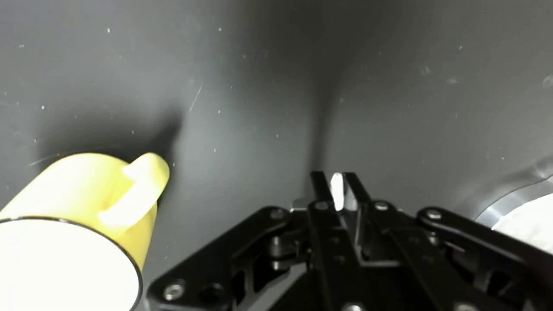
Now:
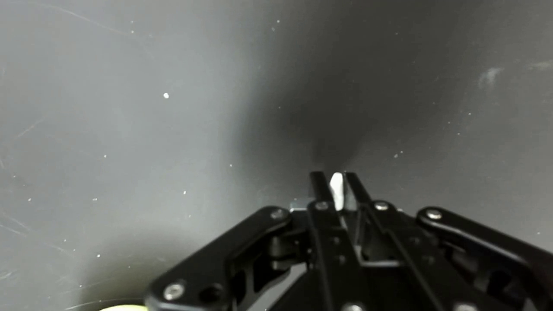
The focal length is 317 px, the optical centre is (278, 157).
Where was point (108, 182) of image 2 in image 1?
[30, 27]
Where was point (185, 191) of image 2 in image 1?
[109, 32]
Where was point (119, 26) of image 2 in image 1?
out of view
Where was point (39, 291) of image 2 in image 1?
out of view
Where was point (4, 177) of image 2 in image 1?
out of view
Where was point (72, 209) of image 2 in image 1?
[2, 61]
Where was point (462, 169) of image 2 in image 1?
out of view
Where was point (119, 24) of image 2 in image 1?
out of view
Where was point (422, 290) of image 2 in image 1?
on the gripper
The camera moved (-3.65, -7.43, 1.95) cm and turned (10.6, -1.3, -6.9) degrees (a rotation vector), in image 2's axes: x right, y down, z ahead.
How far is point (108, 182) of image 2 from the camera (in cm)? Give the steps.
In image 1: (30, 27)
Lens distortion: small
With the camera's turn undone = (30, 27) rotated by (-10.6, 1.3, 6.9) degrees = (69, 67)
Shift in y = 67 - 182 = -115 px
Pixels from centre = 67 - 157 = -90 px
Depth = (focal length * move down - pixels from centre * move ahead) / shift = (317 * (-7.43) - (-90) * 1.95) / (-115) = (-2355.31 - (-175.5)) / (-115) = -2179.81 / (-115) = 19.0 cm
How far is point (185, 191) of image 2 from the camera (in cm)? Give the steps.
In image 1: (109, 32)
Lens distortion: small
With the camera's turn undone = (109, 32) rotated by (-10.6, 1.3, 6.9) degrees = (139, 79)
Shift in y = 79 - 191 = -112 px
Pixels from centre = 79 - 157 = -78 px
Depth = (focal length * move down - pixels from centre * move ahead) / shift = (317 * (-7.43) - (-78) * 1.95) / (-112) = (-2355.31 - (-152.1)) / (-112) = -2203.21 / (-112) = 19.7 cm
